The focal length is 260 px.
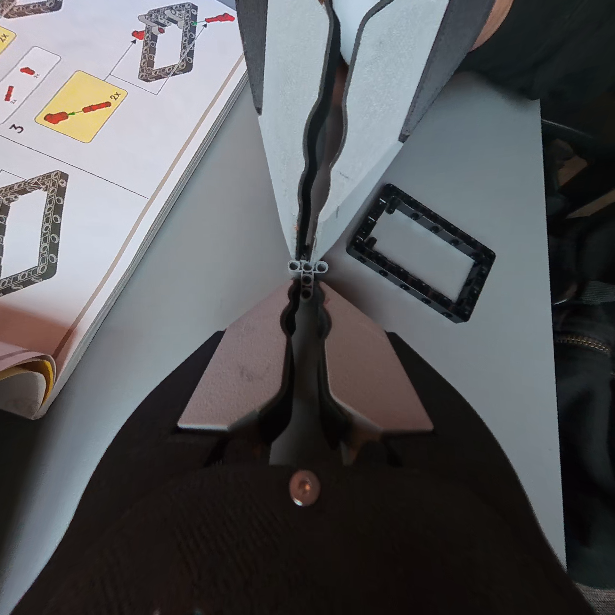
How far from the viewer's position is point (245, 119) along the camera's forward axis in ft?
0.56

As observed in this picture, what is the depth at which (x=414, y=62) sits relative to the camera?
9.1 centimetres

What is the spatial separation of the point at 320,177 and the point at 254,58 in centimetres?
7.5

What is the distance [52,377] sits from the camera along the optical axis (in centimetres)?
11.5

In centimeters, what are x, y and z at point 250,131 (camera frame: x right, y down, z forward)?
(-3.7, -11.5, 17.0)

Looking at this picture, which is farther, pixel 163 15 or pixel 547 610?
pixel 163 15

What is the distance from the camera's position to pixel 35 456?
117mm

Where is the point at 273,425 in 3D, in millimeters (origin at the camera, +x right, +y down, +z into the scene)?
(-10, 33, 72)

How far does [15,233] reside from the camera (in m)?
0.13

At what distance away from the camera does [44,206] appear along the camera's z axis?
13.3 cm

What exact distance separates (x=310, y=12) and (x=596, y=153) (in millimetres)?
407

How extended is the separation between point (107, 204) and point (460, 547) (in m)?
0.19

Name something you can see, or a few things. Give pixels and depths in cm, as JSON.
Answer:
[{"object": "open instruction booklet", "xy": [100, 173], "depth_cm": 14.2}, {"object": "small grey T-shaped beam", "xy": [307, 267], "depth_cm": 14.4}]

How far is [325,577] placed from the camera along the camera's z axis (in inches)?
1.56

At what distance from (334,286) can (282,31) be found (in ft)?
0.37

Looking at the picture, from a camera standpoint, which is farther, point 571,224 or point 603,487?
point 571,224

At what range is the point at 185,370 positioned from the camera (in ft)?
0.26

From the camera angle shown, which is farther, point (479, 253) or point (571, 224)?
point (571, 224)
